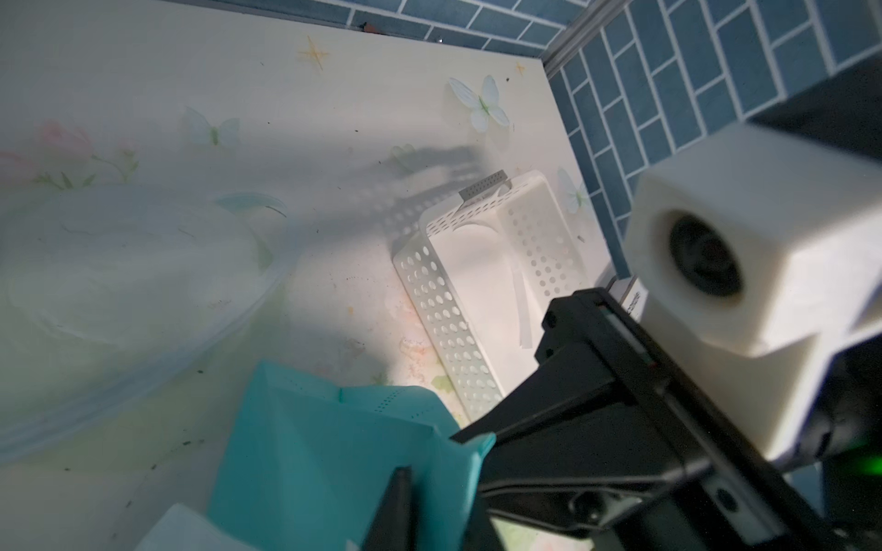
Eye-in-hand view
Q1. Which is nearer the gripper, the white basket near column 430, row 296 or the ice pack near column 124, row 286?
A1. the white basket

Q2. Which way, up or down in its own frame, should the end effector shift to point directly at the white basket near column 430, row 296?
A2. down

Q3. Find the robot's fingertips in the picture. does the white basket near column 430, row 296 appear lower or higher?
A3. higher

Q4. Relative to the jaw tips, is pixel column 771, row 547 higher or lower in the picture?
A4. lower

